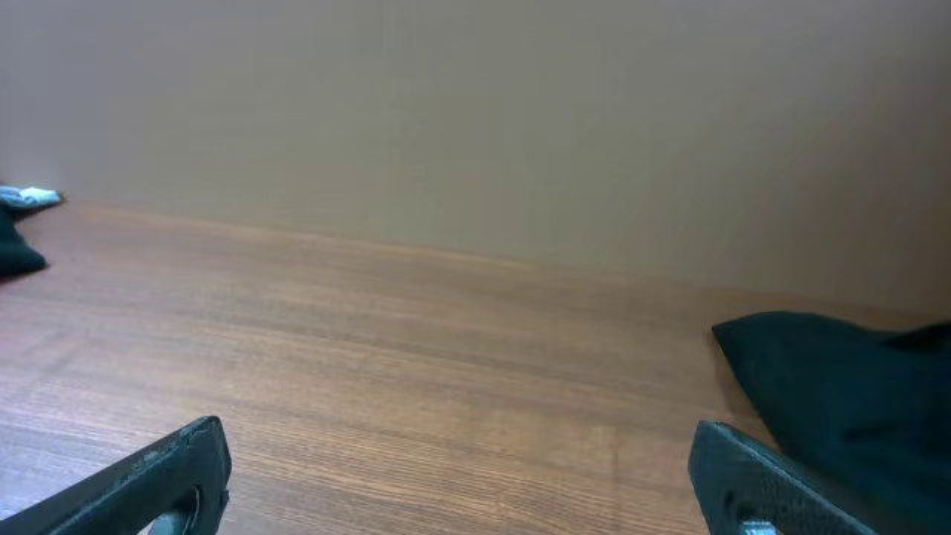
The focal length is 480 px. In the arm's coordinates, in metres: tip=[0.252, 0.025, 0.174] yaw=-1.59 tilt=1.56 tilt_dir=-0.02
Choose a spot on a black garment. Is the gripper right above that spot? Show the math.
Black garment: pixel (847, 384)
Going straight down, the gripper lands: below the picture
Offset right in the picture ~ 0.279 m
Offset up in the picture ~ 0.205 m
Picture right, in the arm's axes = (cos(yaw), sin(yaw)) = (cos(-1.59), sin(-1.59)) = (-0.019, -1.000)
Picture up, in the arm's axes = (-sin(yaw), cos(yaw)) = (1.000, -0.019)
Move = offset right * picture right + offset up * picture up = 0.279 * (-0.019, -1.000) + 0.205 * (1.000, -0.019) = (0.200, -0.283) m
New position = tip + move = (0.252, 0.025) + (0.200, -0.283) = (0.452, -0.258) m
Distance to move = sqrt(0.200**2 + (-0.283)**2) = 0.347 m
Lined up (within 0.02 m)? 0.347 >= 0.02, so no
